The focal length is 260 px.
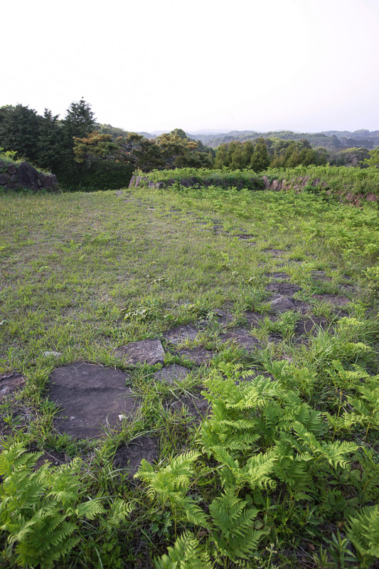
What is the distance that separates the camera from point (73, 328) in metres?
2.23

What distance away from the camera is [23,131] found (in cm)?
1778

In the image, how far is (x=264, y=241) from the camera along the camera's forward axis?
4.74 m

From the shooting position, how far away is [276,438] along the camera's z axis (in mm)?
1249

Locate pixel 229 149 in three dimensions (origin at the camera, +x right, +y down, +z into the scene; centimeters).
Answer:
(326, -1104, 2108)

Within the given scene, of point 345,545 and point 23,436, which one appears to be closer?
point 345,545

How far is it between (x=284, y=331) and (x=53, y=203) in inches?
296

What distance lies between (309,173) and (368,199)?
3481 mm

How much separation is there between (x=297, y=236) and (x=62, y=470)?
16.0ft

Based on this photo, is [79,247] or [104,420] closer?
[104,420]

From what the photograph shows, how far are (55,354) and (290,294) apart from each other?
2428 millimetres

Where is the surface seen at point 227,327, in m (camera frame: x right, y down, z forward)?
(0.34, 0.39, 2.33)

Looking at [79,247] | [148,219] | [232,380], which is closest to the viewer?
[232,380]

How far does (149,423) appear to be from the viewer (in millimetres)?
1437

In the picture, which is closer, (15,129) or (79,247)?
(79,247)

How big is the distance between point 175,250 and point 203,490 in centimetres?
342

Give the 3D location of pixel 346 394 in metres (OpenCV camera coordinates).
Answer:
(1.00, 0.70, 1.63)

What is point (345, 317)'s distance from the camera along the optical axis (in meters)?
2.07

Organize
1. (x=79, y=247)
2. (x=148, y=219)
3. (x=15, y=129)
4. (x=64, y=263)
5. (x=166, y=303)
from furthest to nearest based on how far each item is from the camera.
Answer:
(x=15, y=129) → (x=148, y=219) → (x=79, y=247) → (x=64, y=263) → (x=166, y=303)

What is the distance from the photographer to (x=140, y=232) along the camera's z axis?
5230mm

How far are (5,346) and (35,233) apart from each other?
3520mm

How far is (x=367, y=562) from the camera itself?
86 centimetres

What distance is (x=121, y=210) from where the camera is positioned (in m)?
7.02
